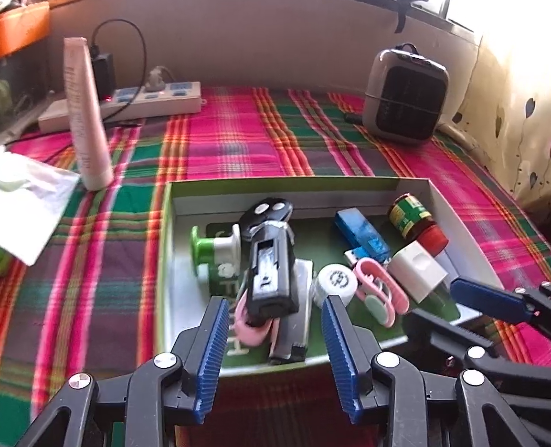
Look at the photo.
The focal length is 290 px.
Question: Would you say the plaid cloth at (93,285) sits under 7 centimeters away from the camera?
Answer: No

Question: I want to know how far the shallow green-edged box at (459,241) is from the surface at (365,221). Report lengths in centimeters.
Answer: 9.1 centimeters

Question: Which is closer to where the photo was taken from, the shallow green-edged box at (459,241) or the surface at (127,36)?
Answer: The shallow green-edged box at (459,241)

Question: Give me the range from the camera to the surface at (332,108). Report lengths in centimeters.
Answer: 46.2 centimeters

